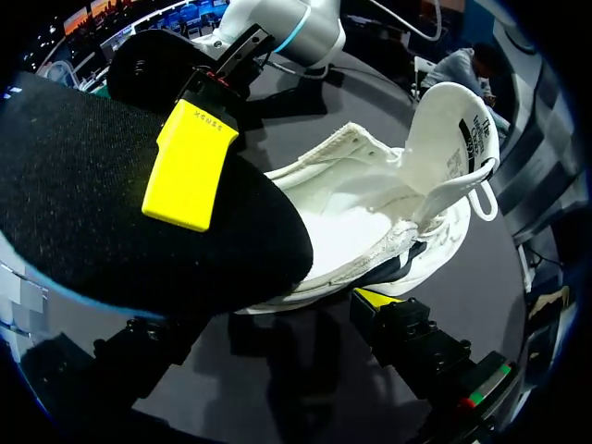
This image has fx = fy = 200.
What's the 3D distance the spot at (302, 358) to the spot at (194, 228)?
6.3 inches
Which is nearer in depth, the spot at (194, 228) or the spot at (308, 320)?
the spot at (194, 228)
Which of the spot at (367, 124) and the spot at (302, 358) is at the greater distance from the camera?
the spot at (367, 124)
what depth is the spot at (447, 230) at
5.2 inches
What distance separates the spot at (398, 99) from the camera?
13.9 inches
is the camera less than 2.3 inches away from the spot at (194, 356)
no
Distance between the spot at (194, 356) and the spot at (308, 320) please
4.8 inches
